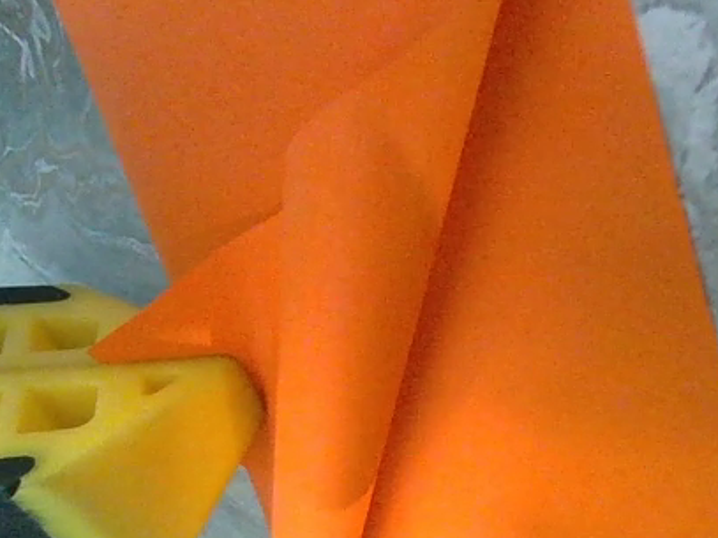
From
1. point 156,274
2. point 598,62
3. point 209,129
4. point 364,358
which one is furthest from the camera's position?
point 156,274

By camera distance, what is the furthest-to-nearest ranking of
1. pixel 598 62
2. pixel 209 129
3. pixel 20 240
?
pixel 20 240 → pixel 209 129 → pixel 598 62

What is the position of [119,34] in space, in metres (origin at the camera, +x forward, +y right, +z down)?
(0.132, -0.042, -0.042)

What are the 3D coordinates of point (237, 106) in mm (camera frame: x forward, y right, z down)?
(113, -19, -25)

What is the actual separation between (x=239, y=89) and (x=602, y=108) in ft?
0.200

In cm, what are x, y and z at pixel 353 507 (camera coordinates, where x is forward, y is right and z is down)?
(10.6, -0.1, 3.7)

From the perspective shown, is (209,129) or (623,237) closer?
(623,237)

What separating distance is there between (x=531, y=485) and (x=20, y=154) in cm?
14.7

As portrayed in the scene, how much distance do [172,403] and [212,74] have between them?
0.172 ft

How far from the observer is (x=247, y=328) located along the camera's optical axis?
11.7 centimetres

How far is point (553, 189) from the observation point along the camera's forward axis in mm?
76

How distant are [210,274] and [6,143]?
0.315 feet

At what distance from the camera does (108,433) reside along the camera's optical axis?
102 mm

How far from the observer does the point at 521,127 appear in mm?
77

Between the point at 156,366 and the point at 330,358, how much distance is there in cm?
3.7

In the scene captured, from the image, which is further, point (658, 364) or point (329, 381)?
point (329, 381)

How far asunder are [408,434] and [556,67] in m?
0.056

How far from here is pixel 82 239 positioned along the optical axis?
6.54 inches

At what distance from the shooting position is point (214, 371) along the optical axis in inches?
4.56

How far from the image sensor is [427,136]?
0.078 meters

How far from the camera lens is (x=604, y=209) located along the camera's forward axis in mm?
73

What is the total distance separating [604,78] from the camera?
2.74 inches
